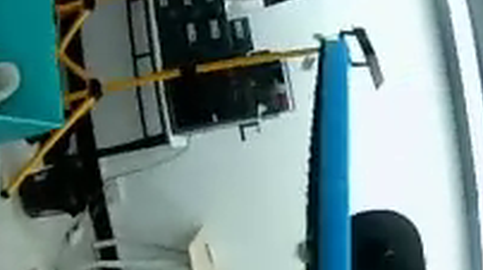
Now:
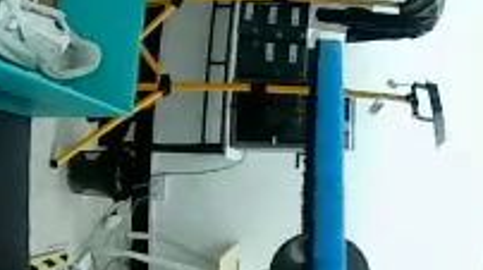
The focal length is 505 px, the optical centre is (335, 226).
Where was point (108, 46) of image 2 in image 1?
[25, 63]
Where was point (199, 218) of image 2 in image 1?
[160, 212]
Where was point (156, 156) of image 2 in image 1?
[103, 161]
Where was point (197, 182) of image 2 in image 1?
[149, 177]
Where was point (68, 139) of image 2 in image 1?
[13, 166]
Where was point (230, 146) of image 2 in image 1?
[174, 134]
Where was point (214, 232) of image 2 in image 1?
[177, 223]
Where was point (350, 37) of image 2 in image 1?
[267, 0]
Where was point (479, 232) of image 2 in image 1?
[437, 164]
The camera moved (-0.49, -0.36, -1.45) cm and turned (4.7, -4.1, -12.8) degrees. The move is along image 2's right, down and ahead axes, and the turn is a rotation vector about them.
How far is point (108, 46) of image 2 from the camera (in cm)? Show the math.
In image 1: (25, 63)
Lens distortion: too large to triangulate
Depth: about 61.0 cm
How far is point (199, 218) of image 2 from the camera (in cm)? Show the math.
In image 1: (160, 212)
Lens distortion: too large to triangulate
Depth: about 312.6 cm
